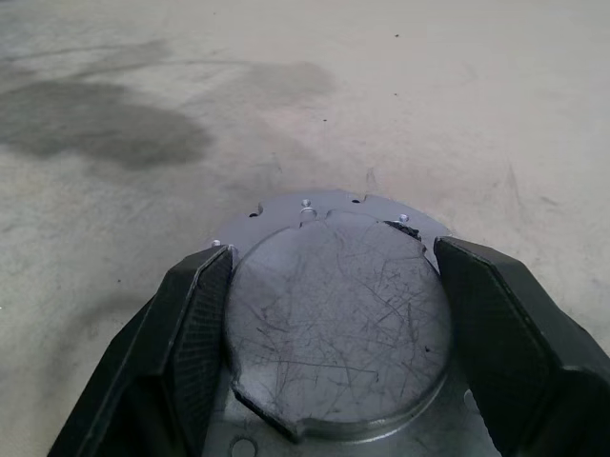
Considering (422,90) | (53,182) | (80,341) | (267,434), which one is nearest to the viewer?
(267,434)

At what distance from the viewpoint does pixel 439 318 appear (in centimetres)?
9.1

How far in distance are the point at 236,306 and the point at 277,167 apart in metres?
0.08

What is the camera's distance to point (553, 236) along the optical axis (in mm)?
129

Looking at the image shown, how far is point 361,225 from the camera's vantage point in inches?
4.34

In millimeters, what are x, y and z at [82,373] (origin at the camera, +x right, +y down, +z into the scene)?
(-57, 38, 97)

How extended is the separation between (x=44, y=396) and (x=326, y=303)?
75 millimetres

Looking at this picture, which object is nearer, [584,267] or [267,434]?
[267,434]

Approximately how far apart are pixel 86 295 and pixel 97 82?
0.454 feet

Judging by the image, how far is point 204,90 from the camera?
0.640ft

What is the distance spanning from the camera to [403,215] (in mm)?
117

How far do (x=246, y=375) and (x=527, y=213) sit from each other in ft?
0.38

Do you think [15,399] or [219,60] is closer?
[15,399]

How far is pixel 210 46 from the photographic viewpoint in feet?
0.74

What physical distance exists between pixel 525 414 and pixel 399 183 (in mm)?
100

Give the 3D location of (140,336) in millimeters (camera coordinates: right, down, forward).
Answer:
(-28, 19, 65)

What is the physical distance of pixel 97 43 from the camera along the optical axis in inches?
9.02

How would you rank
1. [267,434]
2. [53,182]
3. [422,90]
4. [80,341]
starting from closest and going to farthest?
[267,434], [80,341], [53,182], [422,90]

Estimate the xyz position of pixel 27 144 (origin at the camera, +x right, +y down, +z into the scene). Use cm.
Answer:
(-12.2, -3.7, 16.6)

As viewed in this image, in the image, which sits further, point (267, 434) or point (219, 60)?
point (219, 60)

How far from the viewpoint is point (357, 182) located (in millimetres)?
149

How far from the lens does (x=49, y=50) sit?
0.730 ft

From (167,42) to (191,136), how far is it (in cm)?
10.1
